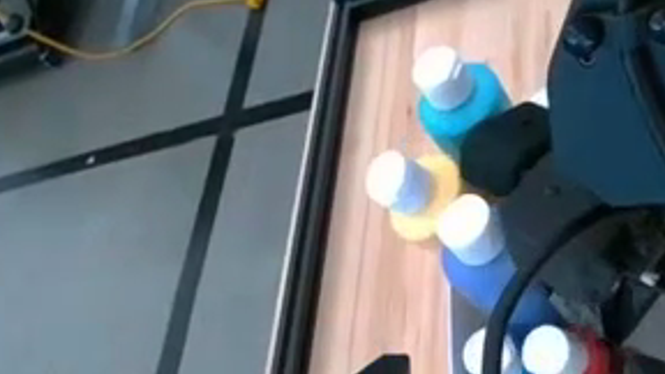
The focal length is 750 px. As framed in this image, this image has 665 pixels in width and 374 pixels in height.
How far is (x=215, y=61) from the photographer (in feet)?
8.053

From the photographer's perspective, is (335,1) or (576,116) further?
(335,1)

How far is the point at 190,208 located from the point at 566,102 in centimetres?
197.9

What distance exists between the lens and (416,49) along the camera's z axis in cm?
67.3

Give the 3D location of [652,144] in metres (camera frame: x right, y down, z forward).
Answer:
(0.095, -0.013, 0.213)

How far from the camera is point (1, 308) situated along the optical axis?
7.820ft

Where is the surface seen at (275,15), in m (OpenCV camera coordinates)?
(-0.159, -0.520, 2.409)

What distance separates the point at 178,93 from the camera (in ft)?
8.086

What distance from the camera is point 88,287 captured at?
7.235 ft

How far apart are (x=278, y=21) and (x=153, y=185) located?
2.025 ft

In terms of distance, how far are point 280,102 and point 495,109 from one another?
70.46 inches

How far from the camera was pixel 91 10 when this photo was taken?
3.051 metres

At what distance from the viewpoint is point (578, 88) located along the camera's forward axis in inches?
8.60

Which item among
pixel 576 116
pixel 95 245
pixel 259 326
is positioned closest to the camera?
pixel 576 116

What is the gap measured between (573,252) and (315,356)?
32.2cm

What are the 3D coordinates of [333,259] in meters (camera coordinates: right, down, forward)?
(0.003, 0.058, 0.597)

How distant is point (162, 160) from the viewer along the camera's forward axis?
7.642 feet

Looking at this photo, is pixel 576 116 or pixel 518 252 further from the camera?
pixel 518 252

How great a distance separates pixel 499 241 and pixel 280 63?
77.52 inches

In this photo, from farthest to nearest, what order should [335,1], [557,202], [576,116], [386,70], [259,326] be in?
1. [259,326]
2. [335,1]
3. [386,70]
4. [557,202]
5. [576,116]

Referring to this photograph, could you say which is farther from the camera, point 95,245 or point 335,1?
point 95,245

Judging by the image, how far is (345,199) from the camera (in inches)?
24.58

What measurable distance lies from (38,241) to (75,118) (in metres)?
0.472
